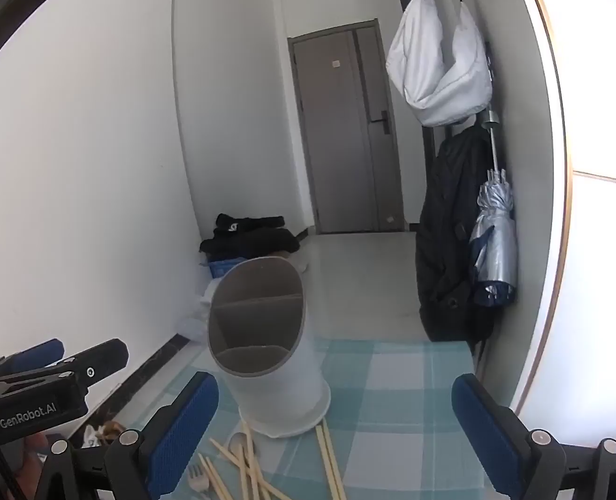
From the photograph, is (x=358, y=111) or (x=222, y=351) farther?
(x=358, y=111)

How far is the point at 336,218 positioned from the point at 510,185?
2.299 metres

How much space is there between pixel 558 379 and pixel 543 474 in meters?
0.419

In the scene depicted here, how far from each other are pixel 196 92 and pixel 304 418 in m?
1.695

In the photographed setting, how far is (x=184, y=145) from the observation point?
4.441ft

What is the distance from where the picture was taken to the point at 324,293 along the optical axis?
5.103ft

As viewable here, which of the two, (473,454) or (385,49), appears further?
(385,49)

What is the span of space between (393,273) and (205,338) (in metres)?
1.105

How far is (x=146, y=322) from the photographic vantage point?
1.085 m

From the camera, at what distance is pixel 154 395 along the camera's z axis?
928mm

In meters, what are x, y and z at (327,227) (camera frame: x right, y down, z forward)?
(0.180, -0.219, 2.745)

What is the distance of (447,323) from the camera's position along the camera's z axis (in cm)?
48.0

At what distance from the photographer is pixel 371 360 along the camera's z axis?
0.380 m

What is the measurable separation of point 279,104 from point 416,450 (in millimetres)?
2553

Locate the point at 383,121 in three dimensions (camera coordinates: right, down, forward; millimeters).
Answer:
(601, -1108, 2216)

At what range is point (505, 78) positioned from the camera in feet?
1.044

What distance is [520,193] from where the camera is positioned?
350mm

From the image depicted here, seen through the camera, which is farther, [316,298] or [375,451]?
[316,298]

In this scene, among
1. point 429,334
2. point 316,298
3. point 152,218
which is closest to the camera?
point 429,334

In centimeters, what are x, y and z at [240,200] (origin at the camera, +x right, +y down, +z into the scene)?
(-43.6, -32.4, 182.1)

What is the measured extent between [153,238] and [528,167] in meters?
1.308

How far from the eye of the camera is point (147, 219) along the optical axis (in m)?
1.132

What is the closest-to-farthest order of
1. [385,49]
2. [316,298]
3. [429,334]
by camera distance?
[429,334]
[316,298]
[385,49]
